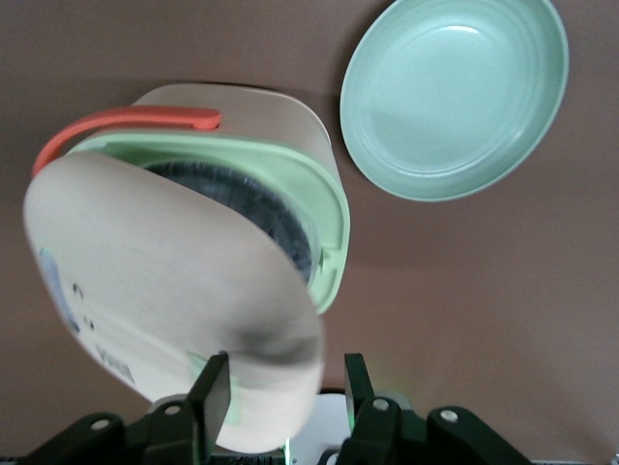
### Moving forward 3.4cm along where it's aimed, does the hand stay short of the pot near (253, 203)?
yes

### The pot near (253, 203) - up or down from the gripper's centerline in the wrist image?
up

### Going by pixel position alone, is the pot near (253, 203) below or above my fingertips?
above

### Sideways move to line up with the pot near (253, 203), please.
2.6cm left

